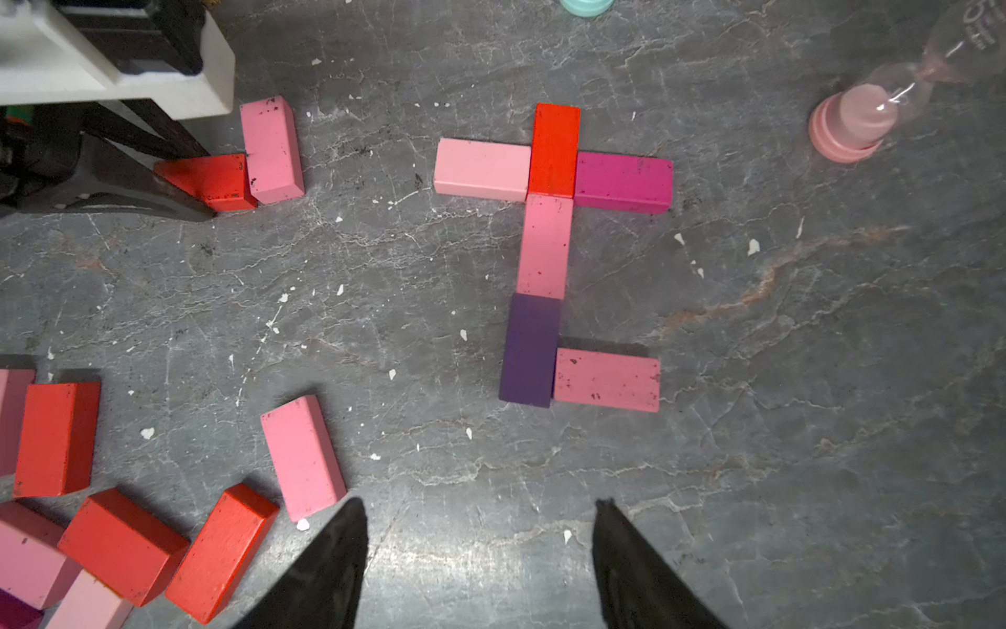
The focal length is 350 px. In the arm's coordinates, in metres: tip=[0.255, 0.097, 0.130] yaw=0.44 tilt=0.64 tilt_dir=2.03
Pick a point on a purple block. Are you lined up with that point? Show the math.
Purple block: at (531, 351)
Spot straight below the gripper: (490, 441)
Offset right in the image ≈ 0.024 m
Offset up in the image ≈ 0.049 m
Image right, in the arm's axes = (cos(yaw), sin(yaw)) = (cos(0.44), sin(0.44)) = (0.905, 0.426)
Image up, in the arm's axes = (-sin(yaw), cos(yaw)) = (-0.426, 0.905)
Move = offset right · image right + offset up · image up = 0.024 · (0.905, 0.426) + 0.049 · (-0.426, 0.905) = (0.001, 0.055) m
Target = tip + move = (0.255, 0.097) + (0.001, 0.055) = (0.256, 0.152) m
Length of the move = √(0.001² + 0.055²) = 0.055 m
Lined up (within 0.02 m)? 0.055 ≥ 0.02, so no
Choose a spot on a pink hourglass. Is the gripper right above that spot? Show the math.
Pink hourglass: at (849, 122)
Spot straight below the gripper: (490, 441)
Offset right in the image ≈ 0.224 m
Offset up in the image ≈ 0.183 m
Image right, in the arm's axes = (cos(yaw), sin(yaw)) = (cos(0.44), sin(0.44)) = (0.905, 0.426)
Image up, in the arm's axes = (-sin(yaw), cos(yaw)) = (-0.426, 0.905)
Move = offset right · image right + offset up · image up = 0.224 · (0.905, 0.426) + 0.183 · (-0.426, 0.905) = (0.125, 0.261) m
Target = tip + move = (0.255, 0.097) + (0.125, 0.261) = (0.380, 0.358) m
Length of the move = √(0.125² + 0.261²) = 0.289 m
Lined up (within 0.02 m)? 0.289 ≥ 0.02, so no
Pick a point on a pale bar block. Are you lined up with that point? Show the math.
Pale bar block: at (482, 169)
Spot straight below the gripper: (490, 441)
Offset right in the image ≈ -0.005 m
Offset up in the image ≈ 0.157 m
Image right, in the arm's axes = (cos(yaw), sin(yaw)) = (cos(0.44), sin(0.44)) = (0.905, 0.426)
Image up, in the arm's axes = (-sin(yaw), cos(yaw)) = (-0.426, 0.905)
Move = offset right · image right + offset up · image up = -0.005 · (0.905, 0.426) + 0.157 · (-0.426, 0.905) = (-0.071, 0.140) m
Target = tip + move = (0.255, 0.097) + (-0.071, 0.140) = (0.184, 0.237) m
Length of the move = √((-0.071)² + 0.140²) = 0.157 m
Lined up (within 0.02 m)? 0.157 ≥ 0.02, so no
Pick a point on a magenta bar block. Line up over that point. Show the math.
Magenta bar block: at (624, 182)
Spot straight below the gripper: (490, 441)
Offset right in the image ≈ 0.084 m
Offset up in the image ≈ 0.148 m
Image right, in the arm's axes = (cos(yaw), sin(yaw)) = (cos(0.44), sin(0.44)) = (0.905, 0.426)
Image up, in the arm's axes = (-sin(yaw), cos(yaw)) = (-0.426, 0.905)
Move = offset right · image right + offset up · image up = 0.084 · (0.905, 0.426) + 0.148 · (-0.426, 0.905) = (0.013, 0.170) m
Target = tip + move = (0.255, 0.097) + (0.013, 0.170) = (0.268, 0.267) m
Length of the move = √(0.013² + 0.170²) = 0.170 m
Lined up before the move (within 0.02 m)? 0.170 ≥ 0.02, so no
